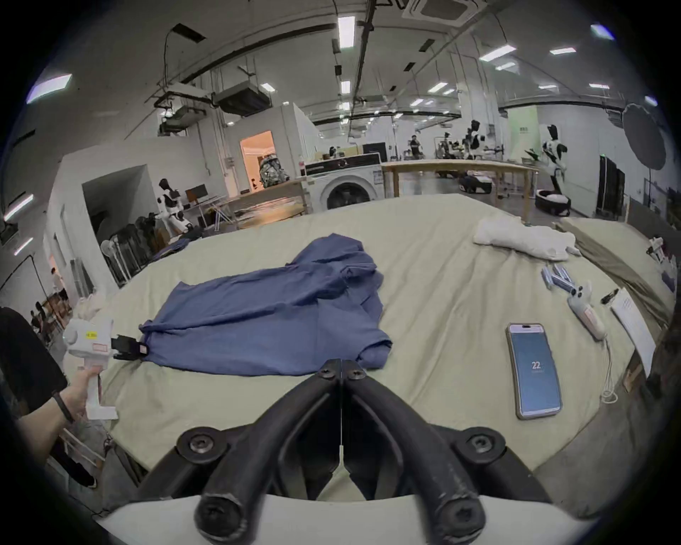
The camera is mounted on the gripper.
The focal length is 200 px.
distance from camera to pixel (367, 353) = 0.26 meters.
pixel (337, 206)–pixel (367, 353) distance = 1.49 meters.
pixel (366, 160) distance from pixel (206, 139) = 6.19 meters.
front-most of pixel (366, 160), pixel (206, 139) = Pixel (366, 160).
closer to viewer pixel (273, 356) vs pixel (228, 204) = Pixel (273, 356).
pixel (337, 206) depth value = 1.60 meters.
viewer distance to pixel (264, 165) = 1.62 meters.
